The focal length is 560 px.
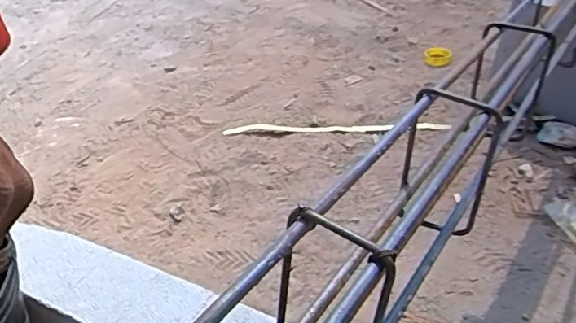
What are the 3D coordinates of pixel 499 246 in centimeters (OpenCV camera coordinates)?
(29.8, 12.1, 77.6)

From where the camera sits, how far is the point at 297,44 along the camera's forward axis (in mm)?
1350

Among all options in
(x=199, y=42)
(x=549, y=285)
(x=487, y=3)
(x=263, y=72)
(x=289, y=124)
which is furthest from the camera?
(x=487, y=3)

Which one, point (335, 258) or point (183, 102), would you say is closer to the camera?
point (335, 258)

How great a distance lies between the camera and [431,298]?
708mm

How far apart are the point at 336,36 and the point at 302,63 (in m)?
0.17

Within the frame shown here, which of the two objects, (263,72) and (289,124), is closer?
(289,124)

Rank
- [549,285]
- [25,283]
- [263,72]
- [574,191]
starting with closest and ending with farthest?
1. [25,283]
2. [549,285]
3. [574,191]
4. [263,72]

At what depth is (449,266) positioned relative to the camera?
755 millimetres

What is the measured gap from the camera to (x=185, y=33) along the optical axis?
4.600 feet

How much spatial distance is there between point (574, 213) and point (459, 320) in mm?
281

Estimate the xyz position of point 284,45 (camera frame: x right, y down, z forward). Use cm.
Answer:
(-0.8, -27.7, 133.9)

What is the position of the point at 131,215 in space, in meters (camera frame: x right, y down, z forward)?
(-0.241, 0.083, 0.855)

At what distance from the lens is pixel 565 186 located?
2.870 ft

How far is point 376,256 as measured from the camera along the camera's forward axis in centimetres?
30.4

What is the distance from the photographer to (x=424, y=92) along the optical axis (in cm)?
46.6

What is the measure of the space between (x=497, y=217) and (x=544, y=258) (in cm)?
9.5

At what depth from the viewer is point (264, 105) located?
1.11 m

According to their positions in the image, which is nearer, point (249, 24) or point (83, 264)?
point (83, 264)

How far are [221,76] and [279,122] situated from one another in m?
0.23

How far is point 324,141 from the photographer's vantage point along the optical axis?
1.00 metres

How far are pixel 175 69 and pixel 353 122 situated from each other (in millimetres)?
441

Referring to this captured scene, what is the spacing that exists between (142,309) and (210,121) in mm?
652
